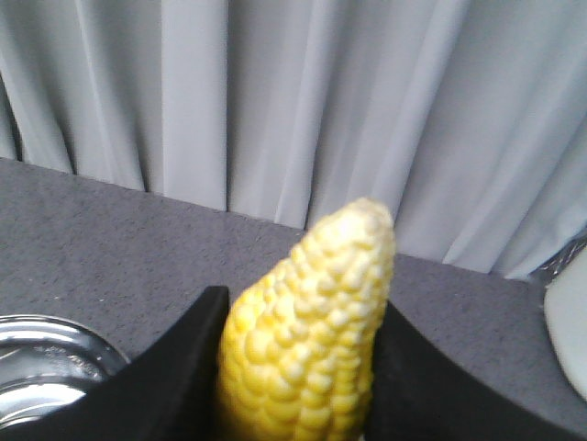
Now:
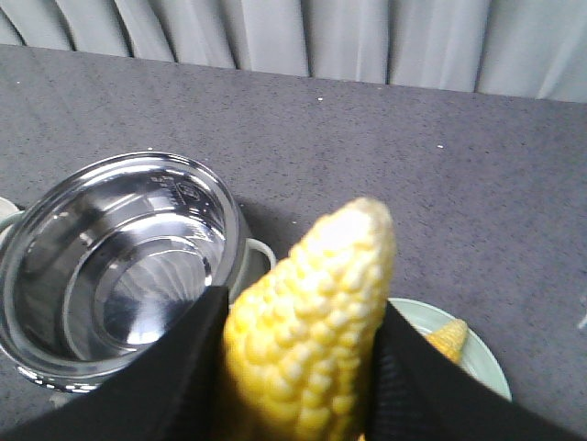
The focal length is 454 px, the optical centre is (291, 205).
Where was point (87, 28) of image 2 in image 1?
out of view
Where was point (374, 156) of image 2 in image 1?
[172, 256]
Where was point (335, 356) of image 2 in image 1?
moved
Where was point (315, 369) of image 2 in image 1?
moved
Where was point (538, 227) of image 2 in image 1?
hidden
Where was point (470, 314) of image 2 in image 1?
hidden
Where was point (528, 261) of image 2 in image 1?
hidden
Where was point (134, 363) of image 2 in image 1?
on the gripper
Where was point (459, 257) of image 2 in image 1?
hidden
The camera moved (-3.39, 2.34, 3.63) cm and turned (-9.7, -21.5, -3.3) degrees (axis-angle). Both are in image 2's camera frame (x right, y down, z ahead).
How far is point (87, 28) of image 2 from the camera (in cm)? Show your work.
In image 1: out of view, so can't triangulate
Depth ≈ 82.3 cm
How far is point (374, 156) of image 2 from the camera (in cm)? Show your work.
In image 1: (172, 256)
Lens distortion: small
Corrected for the turn = (172, 256) rotated by (9.7, 21.5, 3.3) degrees = (345, 176)
Disparity in x = 345 - 374 = -29 px
Pixels from centre = 345 - 291 = 54 px
Depth = (focal length · move right - pixels from centre · move ahead) / disparity = (454 · (-3.39) - 54 · 3.63) / (-29) = (-1539.06 - 196.02) / (-29) = -1735.08 / (-29) = 59.8 cm
